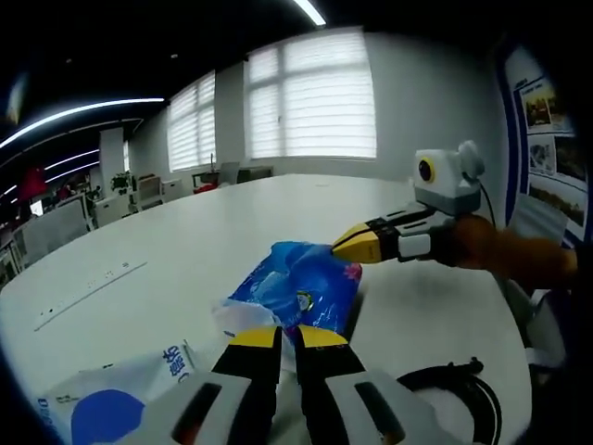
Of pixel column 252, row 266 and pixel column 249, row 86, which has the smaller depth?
Pixel column 252, row 266

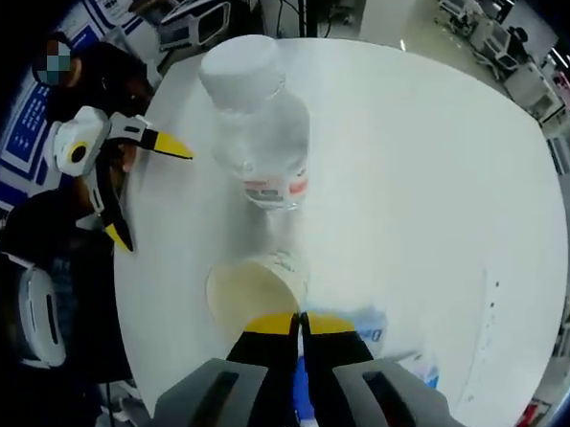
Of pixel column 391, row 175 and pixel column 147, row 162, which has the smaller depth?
Pixel column 391, row 175

